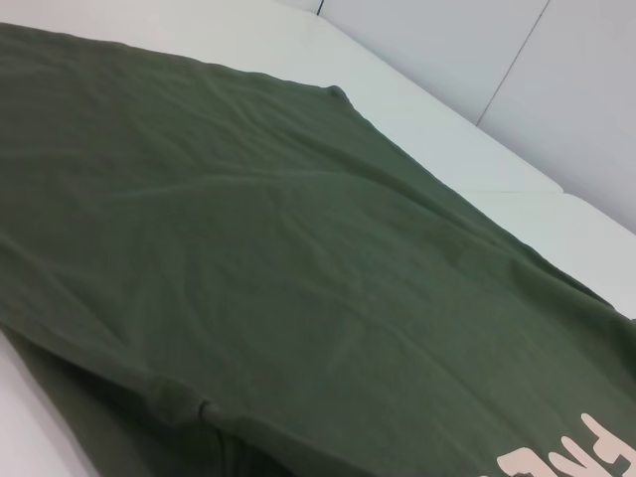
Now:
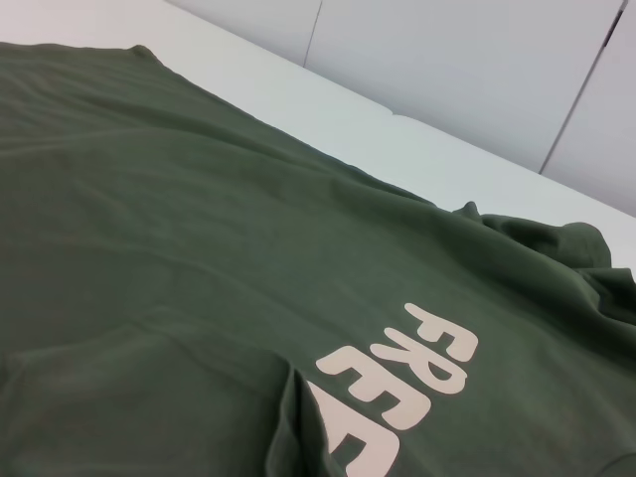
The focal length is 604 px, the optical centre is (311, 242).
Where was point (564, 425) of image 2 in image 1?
out of view
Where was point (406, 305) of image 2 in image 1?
[583, 415]
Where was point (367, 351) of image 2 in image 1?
[545, 458]
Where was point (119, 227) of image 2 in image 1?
[320, 272]
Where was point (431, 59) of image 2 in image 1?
[616, 144]
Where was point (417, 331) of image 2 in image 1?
[594, 447]
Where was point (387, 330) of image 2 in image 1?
[563, 439]
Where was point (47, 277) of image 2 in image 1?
[264, 311]
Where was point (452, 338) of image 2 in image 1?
[628, 463]
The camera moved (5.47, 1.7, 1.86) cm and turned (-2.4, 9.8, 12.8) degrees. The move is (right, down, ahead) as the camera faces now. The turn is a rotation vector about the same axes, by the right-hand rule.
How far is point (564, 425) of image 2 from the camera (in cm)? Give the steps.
Same point in image 1: out of view, so can't triangulate
Estimated depth ≈ 30.5 cm
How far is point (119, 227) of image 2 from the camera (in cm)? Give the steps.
Same point in image 1: (320, 272)
Lens distortion: small
Without the rotation = (320, 272) rotated by (2.4, -9.8, -12.8) degrees = (221, 256)
Disparity in x = 221 − 119 = 102 px
Pixels from centre = 221 − 311 = -90 px
Depth = (focal length × move right − pixels from centre × move ahead) ÷ disparity = (604 × 5.47 − (-90) × 1.86) ÷ 102 = (3303.88 − (-167.4)) ÷ 102 = 3471.28 ÷ 102 = 34.0 cm
